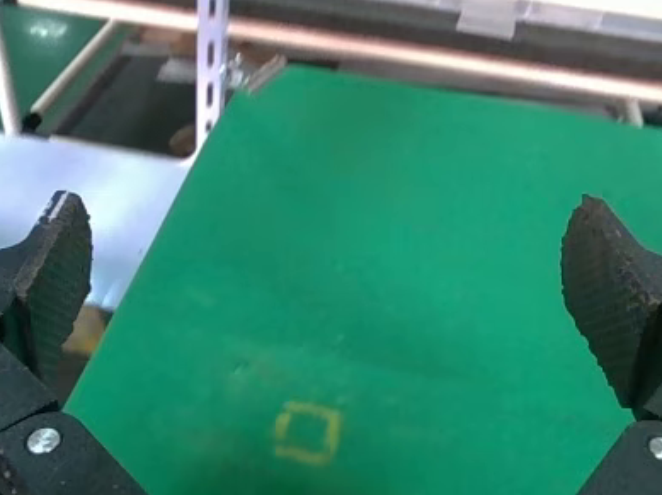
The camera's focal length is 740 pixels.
* **the small yellow square at (302, 431) grip opening:** 0.044 meters
* **the small yellow square at (302, 431) distance to camera:** 0.475 meters
